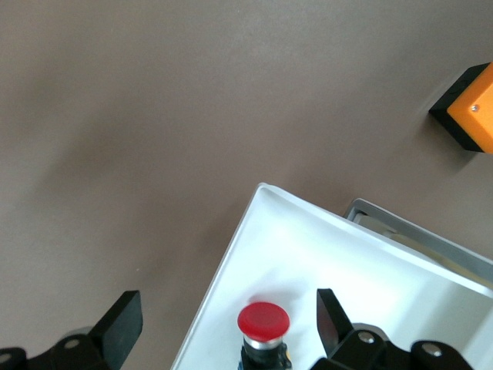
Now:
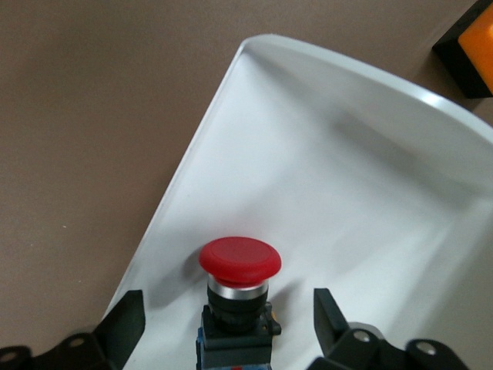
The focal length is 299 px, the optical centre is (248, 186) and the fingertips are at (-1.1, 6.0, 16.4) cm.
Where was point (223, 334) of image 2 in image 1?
[256, 369]
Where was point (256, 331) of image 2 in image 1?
[276, 365]
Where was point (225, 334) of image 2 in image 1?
[256, 368]
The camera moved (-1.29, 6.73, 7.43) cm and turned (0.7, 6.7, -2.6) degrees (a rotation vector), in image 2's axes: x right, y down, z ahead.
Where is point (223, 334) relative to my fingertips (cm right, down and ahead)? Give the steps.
Same point in image 1: (256, 369)
Lens distortion: small
Without the rotation = (256, 369) rotated by (-0.7, -6.7, 2.6) degrees = (212, 374)
Shift in y = 374 - 334 = 40 px
Pixels from centre = 374 - 186 = 188 px
Depth = (focal length * move down - pixels from centre * move ahead) / shift = (299 * 6.73 - 188 * 7.43) / 40 = (2012.27 - 1396.84) / 40 = 615.43 / 40 = 15.4 cm
Right of the camera = (x - centre x) * depth / focal length = (223 - 248) * 15.4 / 299 = -1.3 cm
Down from the camera = (y - centre y) * depth / focal length = (334 - 186) * 15.4 / 299 = 7.6 cm
From the fingertips = (right, down, depth) - fingertips = (-1.3, 7.6, 15.4) - (-1.1, 6.0, 16.4) = (-0.2, 1.6, -1.0) cm
Would closing now pinch that exact spot? maybe
